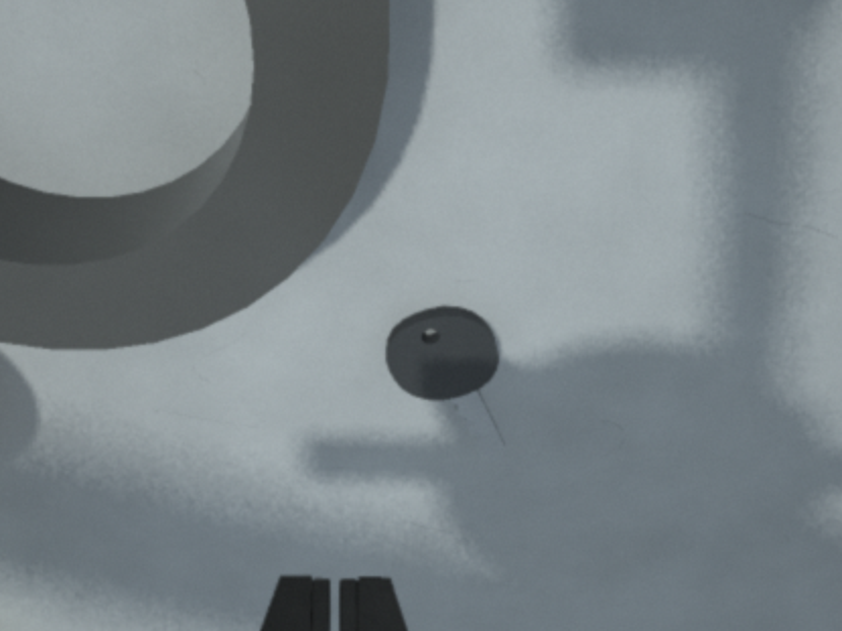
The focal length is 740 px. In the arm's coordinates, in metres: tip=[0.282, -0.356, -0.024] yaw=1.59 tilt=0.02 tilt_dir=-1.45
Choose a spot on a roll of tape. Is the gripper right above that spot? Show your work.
Roll of tape: at (157, 238)
Spot straight below the gripper: (346, 283)
Offset right in the picture ~ -0.032 m
Offset up in the picture ~ 0.026 m
Picture right, in the arm's axes = (cos(yaw), sin(yaw)) = (cos(1.59), sin(1.59)) = (-0.019, 1.000)
Picture up, in the arm's axes = (-sin(yaw), cos(yaw)) = (-1.000, -0.019)
Move = offset right * picture right + offset up * picture up = -0.032 * (-0.019, 1.000) + 0.026 * (-1.000, -0.019) = (-0.025, -0.032) m
New position = tip + move = (0.282, -0.356) + (-0.025, -0.032) = (0.257, -0.388) m
Distance to move = sqrt((-0.025)**2 + (-0.032)**2) = 0.041 m
Lined up (within 0.02 m)? 0.041 >= 0.02, so no
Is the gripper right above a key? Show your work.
Key: at (449, 366)
Spot straight below the gripper: (346, 283)
Offset right in the picture ~ 0.024 m
Offset up in the picture ~ -0.019 m
Picture right, in the arm's axes = (cos(yaw), sin(yaw)) = (cos(1.59), sin(1.59)) = (-0.019, 1.000)
Picture up, in the arm's axes = (-sin(yaw), cos(yaw)) = (-1.000, -0.019)
Move = offset right * picture right + offset up * picture up = 0.024 * (-0.019, 1.000) + (-0.019) * (-1.000, -0.019) = (0.019, 0.024) m
New position = tip + move = (0.282, -0.356) + (0.019, 0.024) = (0.301, -0.332) m
Distance to move = sqrt(0.019**2 + 0.024**2) = 0.031 m
Lined up (within 0.02 m)? 0.031 >= 0.02, so no
